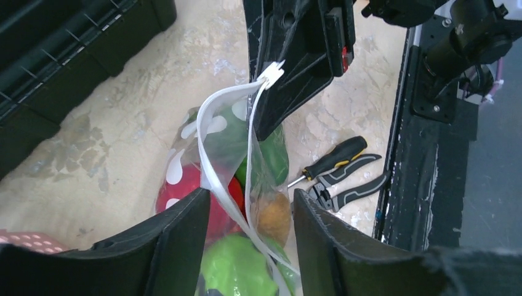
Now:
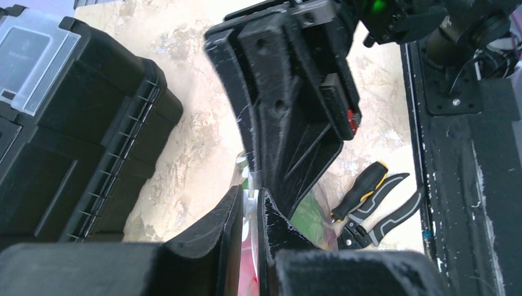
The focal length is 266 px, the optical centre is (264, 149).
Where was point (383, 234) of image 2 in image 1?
[345, 202]
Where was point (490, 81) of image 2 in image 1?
[464, 101]
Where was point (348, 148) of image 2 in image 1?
[334, 117]
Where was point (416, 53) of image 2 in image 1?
[416, 56]
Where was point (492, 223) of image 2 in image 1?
[432, 216]
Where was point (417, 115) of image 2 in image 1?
[400, 110]
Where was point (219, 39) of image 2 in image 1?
moved
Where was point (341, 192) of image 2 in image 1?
[317, 155]
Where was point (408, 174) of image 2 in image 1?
[380, 156]
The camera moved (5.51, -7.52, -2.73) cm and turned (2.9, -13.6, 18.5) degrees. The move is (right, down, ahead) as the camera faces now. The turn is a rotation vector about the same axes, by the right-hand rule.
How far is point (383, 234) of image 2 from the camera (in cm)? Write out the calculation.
Match in image 1: (345, 202)
Lens distortion: small
Corrected for the turn = (345, 202) rotated by (-2.9, 13.6, -18.5) degrees = (438, 180)
Parallax in x = 438 - 383 = 55 px
Pixels from centre = 438 - 264 = 174 px
Depth = (focal length * move right - pixels from centre * move ahead) / parallax = (266 * 5.51 - 174 * (-2.73)) / 55 = (1465.66 - (-475.02)) / 55 = 1940.68 / 55 = 35.3 cm
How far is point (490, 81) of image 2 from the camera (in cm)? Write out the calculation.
Match in image 1: (464, 101)
Lens distortion: small
Corrected for the turn = (464, 101) rotated by (-2.9, 13.6, -18.5) degrees = (548, 19)
Parallax in y = 19 - 81 = -62 px
Pixels from centre = 19 - 149 = -130 px
Depth = (focal length * move down - pixels from centre * move ahead) / parallax = (266 * (-7.52) - (-130) * (-2.73)) / (-62) = (-2000.32 - 354.9) / (-62) = -2355.22 / (-62) = 38.0 cm
